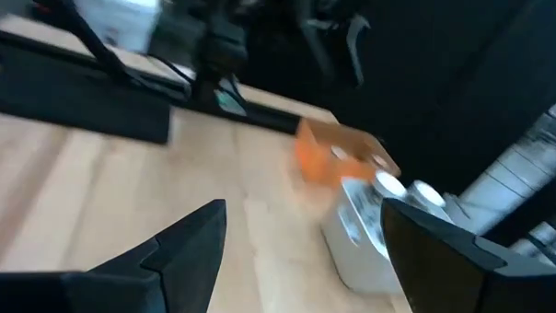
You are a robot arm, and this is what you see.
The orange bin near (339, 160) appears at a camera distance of 53.5 cm.
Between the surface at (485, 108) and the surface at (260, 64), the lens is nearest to the surface at (260, 64).
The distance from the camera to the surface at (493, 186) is 336.1 cm.
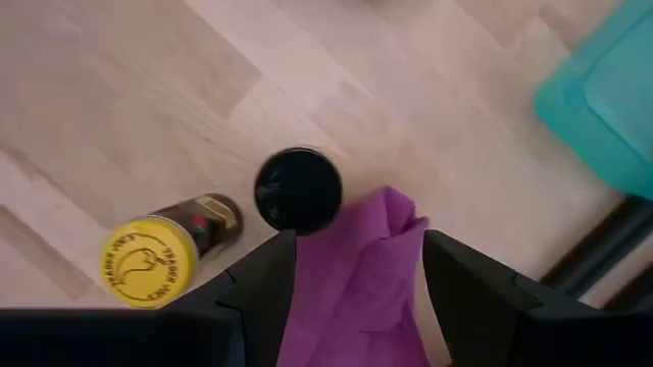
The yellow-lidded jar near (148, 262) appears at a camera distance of 17.2 cm.
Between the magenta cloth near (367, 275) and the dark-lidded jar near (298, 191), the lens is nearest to the dark-lidded jar.
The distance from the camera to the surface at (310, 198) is 16.3 cm.
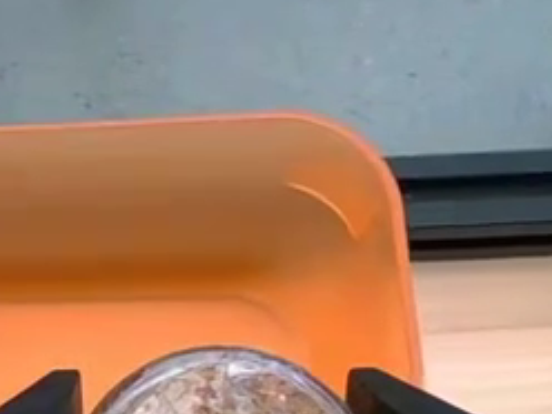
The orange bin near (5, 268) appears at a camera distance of 17.3 cm.
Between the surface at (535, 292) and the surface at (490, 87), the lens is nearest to the surface at (535, 292).
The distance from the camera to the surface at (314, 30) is 132.3 cm.
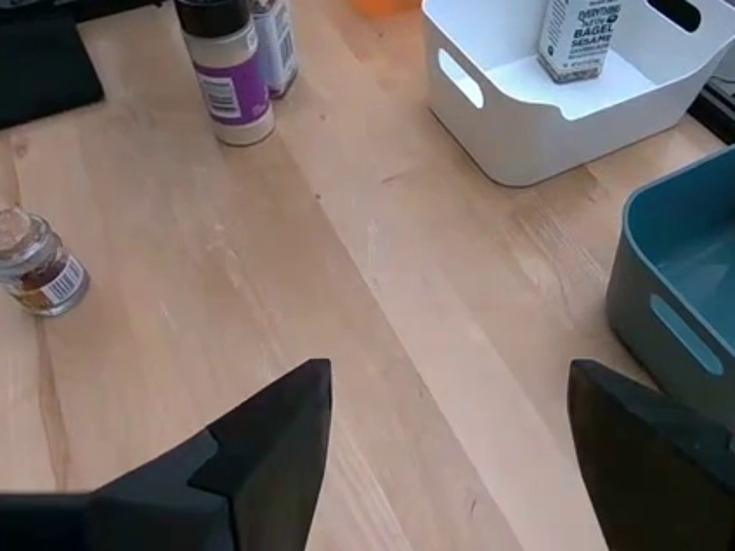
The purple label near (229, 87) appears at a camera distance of 40.0 cm.
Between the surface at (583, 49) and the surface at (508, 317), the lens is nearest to the surface at (508, 317).
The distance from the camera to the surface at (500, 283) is 35.2 cm.
